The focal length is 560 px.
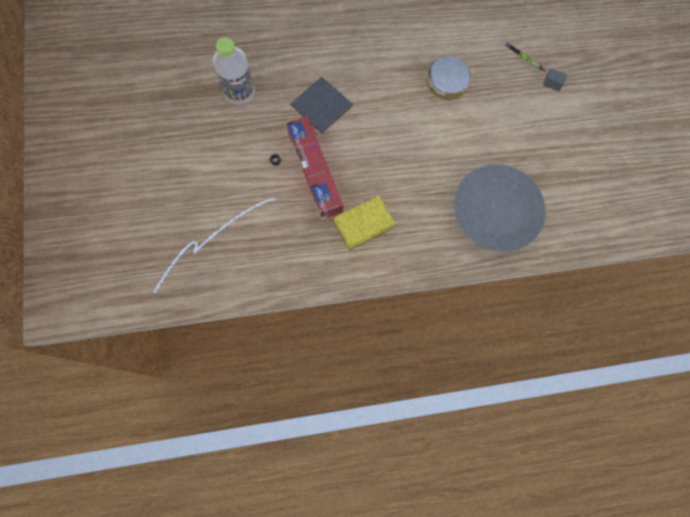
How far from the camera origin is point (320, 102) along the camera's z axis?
111.6cm

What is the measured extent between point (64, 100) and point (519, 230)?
899 mm

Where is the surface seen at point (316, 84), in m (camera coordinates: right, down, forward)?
(-0.055, -0.345, 1.126)

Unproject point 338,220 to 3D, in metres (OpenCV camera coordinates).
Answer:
(-0.011, -0.070, 1.025)

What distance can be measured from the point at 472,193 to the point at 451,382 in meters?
0.841

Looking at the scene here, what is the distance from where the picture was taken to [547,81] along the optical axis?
1120mm

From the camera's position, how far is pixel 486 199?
1065mm

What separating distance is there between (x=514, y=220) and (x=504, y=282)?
2.625ft

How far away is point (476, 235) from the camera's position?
3.399 ft

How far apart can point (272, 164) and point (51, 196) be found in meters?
0.398

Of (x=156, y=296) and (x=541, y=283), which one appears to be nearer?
(x=156, y=296)

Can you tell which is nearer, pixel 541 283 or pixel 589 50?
pixel 589 50

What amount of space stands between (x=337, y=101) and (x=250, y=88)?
168mm

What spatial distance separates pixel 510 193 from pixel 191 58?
0.683 metres

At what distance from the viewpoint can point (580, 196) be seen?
1073 mm

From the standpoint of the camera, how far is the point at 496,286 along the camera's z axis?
181.1 centimetres

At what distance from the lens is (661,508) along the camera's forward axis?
64.20 inches

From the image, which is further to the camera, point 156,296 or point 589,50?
point 589,50

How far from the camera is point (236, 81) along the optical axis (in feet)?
3.424

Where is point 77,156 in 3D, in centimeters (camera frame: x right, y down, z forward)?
(-49.3, -18.9, 108.6)

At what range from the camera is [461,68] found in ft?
3.628

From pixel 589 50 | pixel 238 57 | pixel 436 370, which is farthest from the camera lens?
pixel 436 370

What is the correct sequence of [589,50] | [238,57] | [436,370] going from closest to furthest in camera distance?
1. [238,57]
2. [589,50]
3. [436,370]
